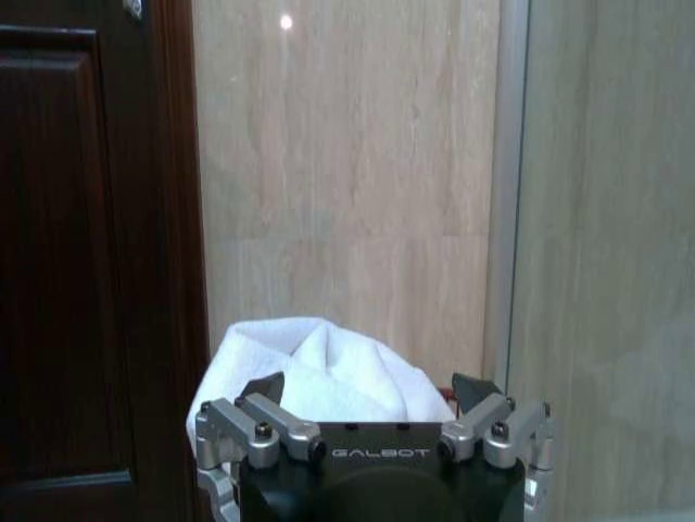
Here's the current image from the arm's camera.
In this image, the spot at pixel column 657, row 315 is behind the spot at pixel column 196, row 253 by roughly 0.176 metres.
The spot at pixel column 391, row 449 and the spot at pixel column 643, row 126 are 0.831 metres apart.
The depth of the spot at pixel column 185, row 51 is 0.531 metres.
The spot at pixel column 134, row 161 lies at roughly 0.656 metres from the camera.
